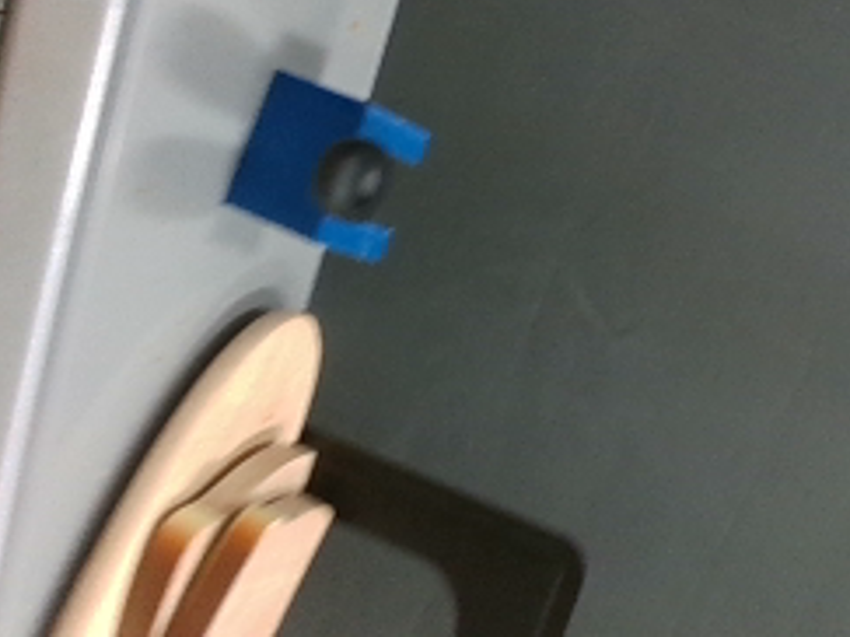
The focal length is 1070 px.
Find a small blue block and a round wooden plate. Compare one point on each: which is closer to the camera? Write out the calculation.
Small blue block: pixel (306, 120), depth ≈ 35.3 cm
Round wooden plate: pixel (253, 400), depth ≈ 40.1 cm
Compare the depths: 35.3 < 40.1
Answer: small blue block
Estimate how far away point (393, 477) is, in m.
0.464
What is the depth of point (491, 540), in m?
0.451
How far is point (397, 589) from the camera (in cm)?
63.9
